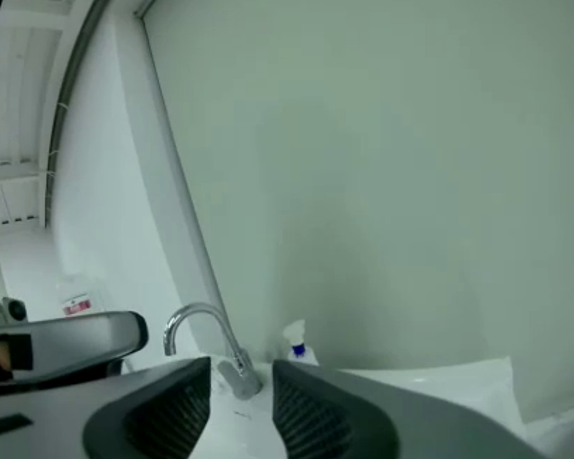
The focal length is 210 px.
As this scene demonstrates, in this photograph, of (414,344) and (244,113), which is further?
(244,113)

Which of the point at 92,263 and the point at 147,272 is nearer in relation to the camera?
the point at 147,272

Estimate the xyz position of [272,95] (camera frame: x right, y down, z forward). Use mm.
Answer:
(-30, -359, 530)

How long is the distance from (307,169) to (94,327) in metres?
0.50

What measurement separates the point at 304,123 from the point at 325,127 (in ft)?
0.18

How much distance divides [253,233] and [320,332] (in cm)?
33.8

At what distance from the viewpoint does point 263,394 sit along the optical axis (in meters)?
0.38

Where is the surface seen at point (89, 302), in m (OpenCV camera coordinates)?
(-1.222, 0.423, 0.930)

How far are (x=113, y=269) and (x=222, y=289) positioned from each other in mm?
636

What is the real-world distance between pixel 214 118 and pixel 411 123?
54.2 cm

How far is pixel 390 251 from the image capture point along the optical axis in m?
0.45

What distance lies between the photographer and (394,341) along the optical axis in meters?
0.46

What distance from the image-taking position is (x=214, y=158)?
0.64 meters

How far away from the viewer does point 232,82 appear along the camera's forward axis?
0.58m

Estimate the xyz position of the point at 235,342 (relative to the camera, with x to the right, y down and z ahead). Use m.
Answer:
(-0.106, 0.243, 0.406)

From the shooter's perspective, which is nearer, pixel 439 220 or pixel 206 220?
pixel 439 220

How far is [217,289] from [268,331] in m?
0.23

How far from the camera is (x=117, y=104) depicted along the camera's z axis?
618mm

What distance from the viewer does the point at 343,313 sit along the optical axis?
1.677 feet

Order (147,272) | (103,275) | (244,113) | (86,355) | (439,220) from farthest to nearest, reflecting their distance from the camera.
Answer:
(103,275) → (147,272) → (244,113) → (439,220) → (86,355)

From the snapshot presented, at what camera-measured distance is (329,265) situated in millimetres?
518

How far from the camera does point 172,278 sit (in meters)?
0.58

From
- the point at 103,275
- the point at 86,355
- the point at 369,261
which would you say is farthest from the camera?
the point at 103,275
